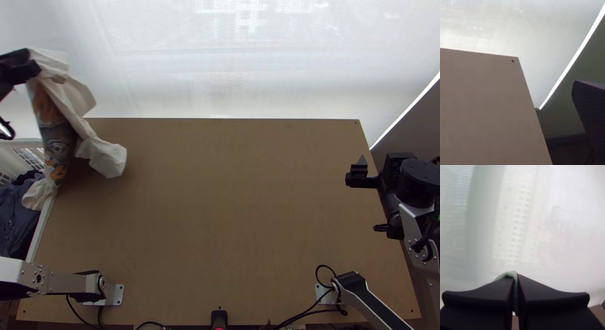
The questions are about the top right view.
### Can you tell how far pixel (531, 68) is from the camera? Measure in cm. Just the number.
88.0

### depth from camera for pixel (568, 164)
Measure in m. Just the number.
1.546

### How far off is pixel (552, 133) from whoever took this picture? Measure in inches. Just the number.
55.6

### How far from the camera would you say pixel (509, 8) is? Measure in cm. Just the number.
65.1

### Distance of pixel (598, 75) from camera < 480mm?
no

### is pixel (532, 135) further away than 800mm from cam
no

